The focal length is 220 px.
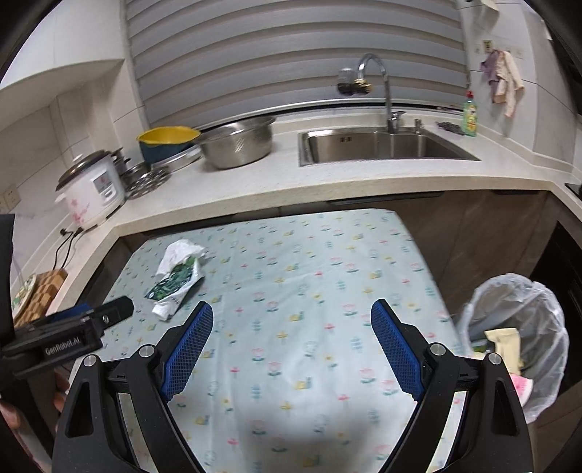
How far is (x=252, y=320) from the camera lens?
30.6 centimetres

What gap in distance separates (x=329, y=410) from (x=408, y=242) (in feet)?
1.004

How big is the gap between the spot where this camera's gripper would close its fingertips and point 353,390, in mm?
161

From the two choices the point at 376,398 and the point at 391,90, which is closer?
the point at 376,398

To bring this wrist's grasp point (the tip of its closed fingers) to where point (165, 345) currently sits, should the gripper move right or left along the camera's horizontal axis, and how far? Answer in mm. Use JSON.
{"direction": "left", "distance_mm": 53}

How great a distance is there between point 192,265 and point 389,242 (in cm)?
35.0

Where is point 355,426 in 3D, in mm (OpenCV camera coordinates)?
(65, 190, 172)

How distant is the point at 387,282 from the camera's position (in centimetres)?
31.4

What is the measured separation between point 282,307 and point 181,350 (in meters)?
0.248

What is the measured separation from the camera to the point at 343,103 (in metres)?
0.850

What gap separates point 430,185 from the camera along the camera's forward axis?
436mm

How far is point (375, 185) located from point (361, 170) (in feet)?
0.184

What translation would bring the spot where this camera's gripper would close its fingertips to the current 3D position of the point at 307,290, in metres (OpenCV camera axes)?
(0.021, 0.032, 0.202)

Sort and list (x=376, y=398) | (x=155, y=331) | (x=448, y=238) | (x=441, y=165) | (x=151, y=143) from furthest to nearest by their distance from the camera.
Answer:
(x=151, y=143) > (x=448, y=238) > (x=441, y=165) > (x=155, y=331) > (x=376, y=398)

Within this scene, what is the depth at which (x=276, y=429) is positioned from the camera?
184mm

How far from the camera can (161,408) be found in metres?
0.045

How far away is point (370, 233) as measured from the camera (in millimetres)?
408

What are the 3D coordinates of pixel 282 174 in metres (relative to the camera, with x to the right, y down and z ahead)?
(-0.024, -0.168, 0.523)

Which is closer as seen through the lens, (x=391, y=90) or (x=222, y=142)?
(x=222, y=142)

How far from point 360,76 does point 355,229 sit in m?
0.496

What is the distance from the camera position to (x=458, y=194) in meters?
0.458

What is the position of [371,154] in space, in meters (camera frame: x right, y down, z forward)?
(0.332, -0.378, 0.858)

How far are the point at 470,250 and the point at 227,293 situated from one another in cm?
73.9

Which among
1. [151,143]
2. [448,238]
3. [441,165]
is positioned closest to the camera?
[441,165]

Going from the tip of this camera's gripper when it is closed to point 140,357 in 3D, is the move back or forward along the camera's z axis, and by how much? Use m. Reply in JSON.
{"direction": "back", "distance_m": 0.065}

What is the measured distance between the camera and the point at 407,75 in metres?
0.723
